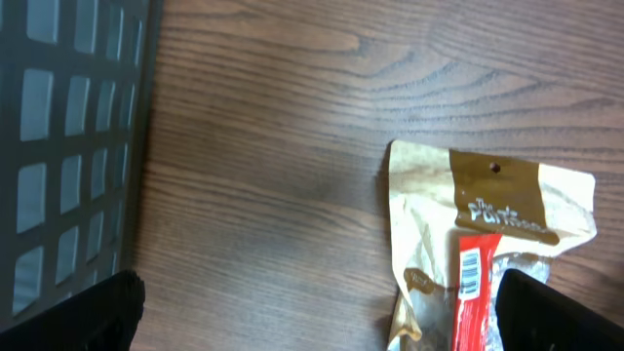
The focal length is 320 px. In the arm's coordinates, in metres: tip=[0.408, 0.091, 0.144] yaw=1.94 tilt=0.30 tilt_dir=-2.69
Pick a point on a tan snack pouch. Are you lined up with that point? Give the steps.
Tan snack pouch: pixel (462, 193)
Where the gripper would land: (316, 188)
Error right in the image ≈ 0.102 m
Error up in the image ≈ 0.002 m
Image right, in the arm's axes = (cos(yaw), sin(yaw)) = (cos(1.94), sin(1.94)) = (-0.361, 0.933)
Image up, in the arm's axes = (-sin(yaw), cos(yaw)) = (-0.933, -0.361)
Move = error right × image right + error up × image up = 0.102 × (-0.361, 0.933) + 0.002 × (-0.933, -0.361) = (-0.039, 0.094) m
New position = tip + move = (0.408, 0.091) + (-0.039, 0.094) = (0.369, 0.185) m
Distance to move = √((-0.039)² + 0.094²) = 0.102 m
Lined up (within 0.02 m)? 0.102 ≥ 0.02, so no
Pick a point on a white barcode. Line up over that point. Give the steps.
White barcode: pixel (469, 256)
Where the gripper would land: (316, 188)
Error right in the image ≈ 0.099 m
Error up in the image ≈ -0.034 m
Image right, in the arm's axes = (cos(yaw), sin(yaw)) = (cos(1.94), sin(1.94)) = (-0.361, 0.933)
Image up, in the arm's axes = (-sin(yaw), cos(yaw)) = (-0.933, -0.361)
Move = error right × image right + error up × image up = 0.099 × (-0.361, 0.933) + (-0.034) × (-0.933, -0.361) = (-0.004, 0.105) m
New position = tip + move = (0.408, 0.091) + (-0.004, 0.105) = (0.404, 0.196) m
Distance to move = √((-0.004)² + 0.105²) = 0.105 m
Lined up already (within 0.02 m)? 0.105 ≥ 0.02, so no
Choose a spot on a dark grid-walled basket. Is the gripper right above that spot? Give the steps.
Dark grid-walled basket: pixel (79, 43)
Where the gripper would land: (316, 188)
Error right in the image ≈ -0.103 m
Error up in the image ≈ 0.083 m
Image right, in the arm's axes = (cos(yaw), sin(yaw)) = (cos(1.94), sin(1.94)) = (-0.361, 0.933)
Image up, in the arm's axes = (-sin(yaw), cos(yaw)) = (-0.933, -0.361)
Move = error right × image right + error up × image up = -0.103 × (-0.361, 0.933) + 0.083 × (-0.933, -0.361) = (-0.040, -0.126) m
New position = tip + move = (0.408, 0.091) + (-0.040, -0.126) = (0.368, -0.035) m
Distance to move = √((-0.040)² + (-0.126)²) = 0.132 m
Lined up (within 0.02 m)? 0.132 ≥ 0.02, so no
